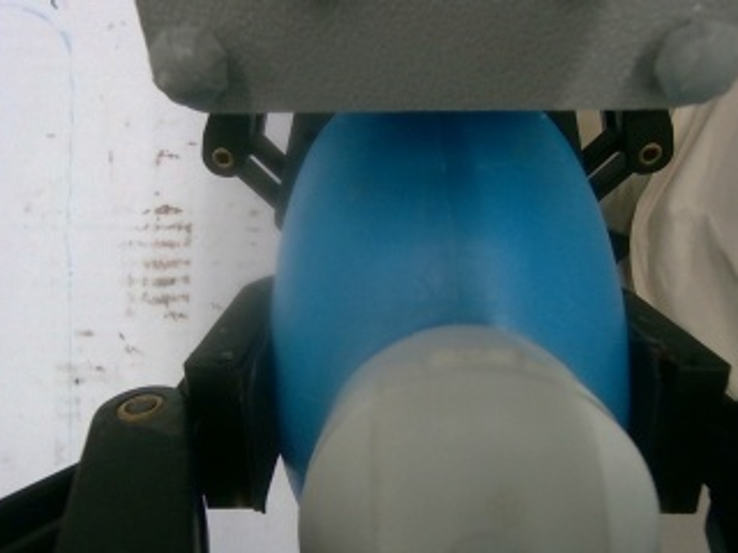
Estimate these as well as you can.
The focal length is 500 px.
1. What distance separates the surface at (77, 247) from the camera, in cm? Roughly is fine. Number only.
31
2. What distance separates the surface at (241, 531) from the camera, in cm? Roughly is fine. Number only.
33
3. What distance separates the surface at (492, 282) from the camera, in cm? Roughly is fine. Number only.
7
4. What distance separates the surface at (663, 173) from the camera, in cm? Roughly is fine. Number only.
40
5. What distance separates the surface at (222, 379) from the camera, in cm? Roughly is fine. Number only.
7
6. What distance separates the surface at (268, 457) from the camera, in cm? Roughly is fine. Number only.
8
